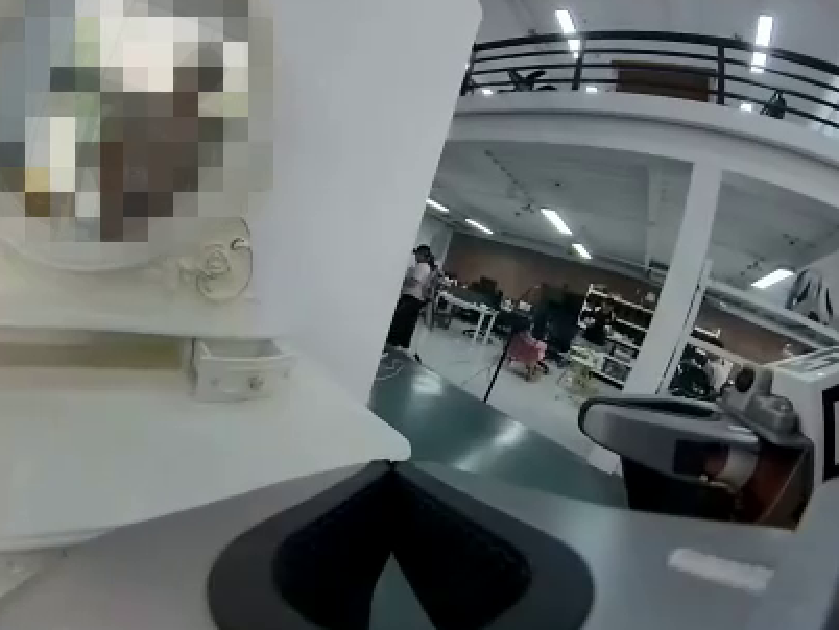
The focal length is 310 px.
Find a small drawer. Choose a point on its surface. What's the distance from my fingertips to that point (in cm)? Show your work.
Where the fingertips would meet: pixel (408, 458), depth ≈ 11.0 cm
Small drawer: pixel (236, 372), depth ≈ 46.3 cm
Ahead = object depth − fingertip depth = 46.3 − 11.0 = 35.3 cm
Right of the fingertips ≈ -24.3 cm
Down from the fingertips ≈ 3.8 cm
Distance = √(ahead² + right² + down²) = √(35.3² + (-24.3)² + 3.8²) = 43.0 cm
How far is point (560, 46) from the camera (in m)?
2.41
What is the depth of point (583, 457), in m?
2.15
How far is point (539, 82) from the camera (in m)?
2.65
